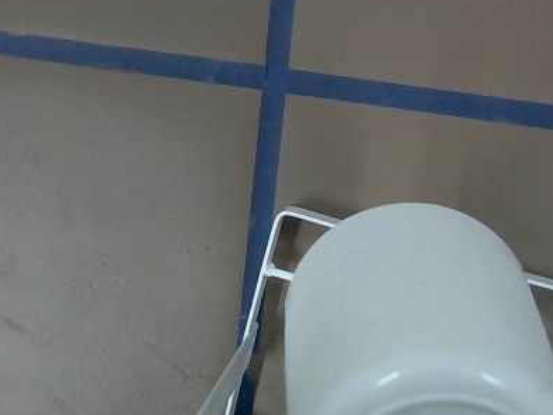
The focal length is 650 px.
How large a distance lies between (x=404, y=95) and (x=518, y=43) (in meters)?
0.050

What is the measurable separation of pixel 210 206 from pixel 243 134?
34 millimetres

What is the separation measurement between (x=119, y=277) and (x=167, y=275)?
0.022 m

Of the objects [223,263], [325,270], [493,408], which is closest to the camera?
[493,408]

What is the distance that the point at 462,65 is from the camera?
0.259 meters

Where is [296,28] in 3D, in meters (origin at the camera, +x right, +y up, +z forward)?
(0.009, 0.073, 0.268)

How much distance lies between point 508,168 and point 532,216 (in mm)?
23

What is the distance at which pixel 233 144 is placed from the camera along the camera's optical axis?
0.280 metres

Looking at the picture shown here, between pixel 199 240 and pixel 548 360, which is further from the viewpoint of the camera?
pixel 199 240

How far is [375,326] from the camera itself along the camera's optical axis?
0.425 ft

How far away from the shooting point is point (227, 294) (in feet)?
0.953

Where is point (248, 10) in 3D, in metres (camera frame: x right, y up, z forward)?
(-0.011, 0.080, 0.271)

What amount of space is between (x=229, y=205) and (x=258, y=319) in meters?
0.052

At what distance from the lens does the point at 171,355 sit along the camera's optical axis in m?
0.299

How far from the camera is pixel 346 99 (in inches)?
10.59

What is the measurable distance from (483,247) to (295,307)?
0.052 metres

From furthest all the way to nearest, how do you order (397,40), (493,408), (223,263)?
1. (223,263)
2. (397,40)
3. (493,408)

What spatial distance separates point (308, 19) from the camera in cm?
26.7

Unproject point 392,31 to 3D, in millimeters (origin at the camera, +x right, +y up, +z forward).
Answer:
(47, 71, 262)

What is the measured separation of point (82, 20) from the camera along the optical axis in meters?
0.284

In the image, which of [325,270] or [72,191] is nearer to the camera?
[325,270]

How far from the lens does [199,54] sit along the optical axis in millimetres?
277

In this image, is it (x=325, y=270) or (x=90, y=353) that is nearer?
(x=325, y=270)
